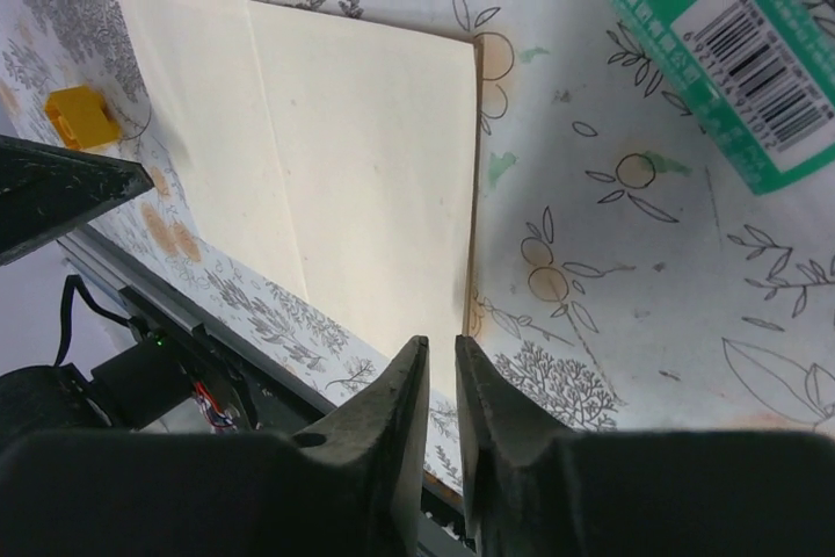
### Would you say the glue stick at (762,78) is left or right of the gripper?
The answer is right.

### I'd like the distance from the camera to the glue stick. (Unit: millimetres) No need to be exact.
It's roughly 71 mm from the lens.

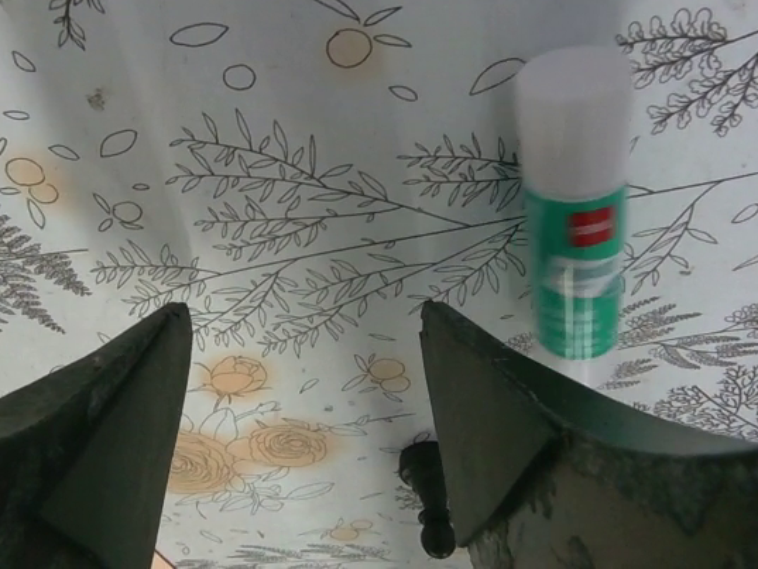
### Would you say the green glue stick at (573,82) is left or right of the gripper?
The answer is right.

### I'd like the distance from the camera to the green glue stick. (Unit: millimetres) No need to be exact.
It's roughly 117 mm from the lens.

